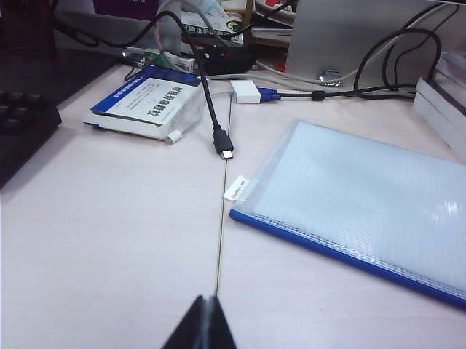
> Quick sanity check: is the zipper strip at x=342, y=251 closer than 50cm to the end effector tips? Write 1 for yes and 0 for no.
1
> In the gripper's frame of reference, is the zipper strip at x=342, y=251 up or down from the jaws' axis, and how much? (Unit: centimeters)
down 11.4
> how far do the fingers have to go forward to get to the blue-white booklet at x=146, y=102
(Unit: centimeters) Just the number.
35.9
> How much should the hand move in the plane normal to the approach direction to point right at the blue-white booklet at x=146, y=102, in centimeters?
left 11.5, down 4.6
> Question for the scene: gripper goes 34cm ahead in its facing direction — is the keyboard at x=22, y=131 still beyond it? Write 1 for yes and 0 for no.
0
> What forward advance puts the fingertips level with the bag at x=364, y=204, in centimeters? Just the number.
22.4
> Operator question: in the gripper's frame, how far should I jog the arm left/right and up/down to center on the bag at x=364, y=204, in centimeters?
right 13.8, down 11.5
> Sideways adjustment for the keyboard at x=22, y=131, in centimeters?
left 21.0
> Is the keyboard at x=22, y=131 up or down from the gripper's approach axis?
down
